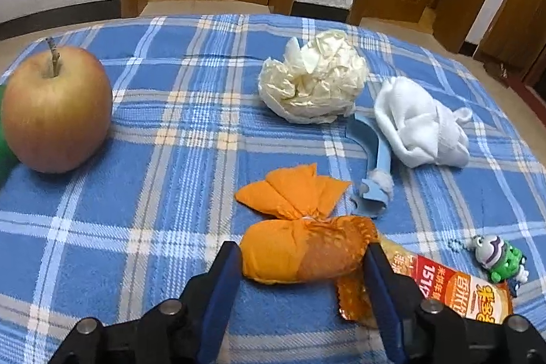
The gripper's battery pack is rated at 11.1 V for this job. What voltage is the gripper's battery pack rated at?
The battery pack is rated at 11.1 V.
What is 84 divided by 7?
It is 12.
Could you tell me the width of the crumpled cream paper ball at pixel (313, 83)? In cm, please. Reply in plain English.
roughly 6.8 centimeters
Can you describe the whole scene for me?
Assorted small items are spread over a checked cloth on a table, with wooden furniture behind it. Two dark gripper fingers reach in from the bottom, on either side of an orange wrapped item.
Which one is more distant from the lens: the blue plaid tablecloth at pixel (113, 268) or the white cloth at pixel (420, 129)? Reply in plain English.
That would be the white cloth.
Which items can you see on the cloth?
There is an apple, a crumpled ball of paper, a white bundled cloth, a blue plastic item, orange snack wrappers, a small green and white figurine, and part of something green at the left edge.
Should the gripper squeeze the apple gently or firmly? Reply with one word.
Gently
Calculate the distance from the orange wrapper at pixel (303, 257) to the white cloth at pixel (420, 129). In cm, please. Reply in plain English.
That's roughly 10.0 centimeters.
